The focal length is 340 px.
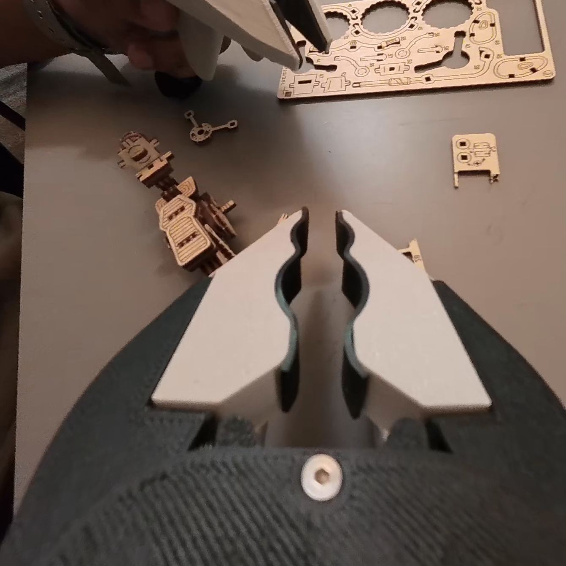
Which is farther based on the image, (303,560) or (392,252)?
(392,252)

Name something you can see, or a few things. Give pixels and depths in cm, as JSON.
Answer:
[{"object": "punched wooden sheet", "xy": [414, 48], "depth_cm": 19.4}, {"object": "square tabbed plate", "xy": [476, 155], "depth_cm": 16.2}, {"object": "partly built wooden assembly", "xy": [182, 219], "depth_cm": 15.0}]

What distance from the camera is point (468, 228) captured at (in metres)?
0.156

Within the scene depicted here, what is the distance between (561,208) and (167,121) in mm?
249

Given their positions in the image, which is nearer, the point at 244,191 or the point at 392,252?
the point at 392,252

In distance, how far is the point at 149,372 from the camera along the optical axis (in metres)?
0.076

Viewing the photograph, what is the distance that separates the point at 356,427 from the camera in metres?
0.149

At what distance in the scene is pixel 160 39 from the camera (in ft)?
0.623

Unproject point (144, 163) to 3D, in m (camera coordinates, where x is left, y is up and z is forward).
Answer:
(0.069, 0.063, 0.178)

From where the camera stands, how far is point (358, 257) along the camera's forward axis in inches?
3.96

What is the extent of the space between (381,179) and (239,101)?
120 millimetres

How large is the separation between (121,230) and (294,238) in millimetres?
150

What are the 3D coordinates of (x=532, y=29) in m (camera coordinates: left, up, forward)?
(-0.154, 0.157, 0.174)

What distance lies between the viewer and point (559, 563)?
4.3cm

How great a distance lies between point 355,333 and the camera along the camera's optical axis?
0.078 m

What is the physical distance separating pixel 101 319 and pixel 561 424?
20.8cm

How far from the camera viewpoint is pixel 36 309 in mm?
222

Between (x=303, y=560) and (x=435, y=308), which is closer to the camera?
(x=303, y=560)
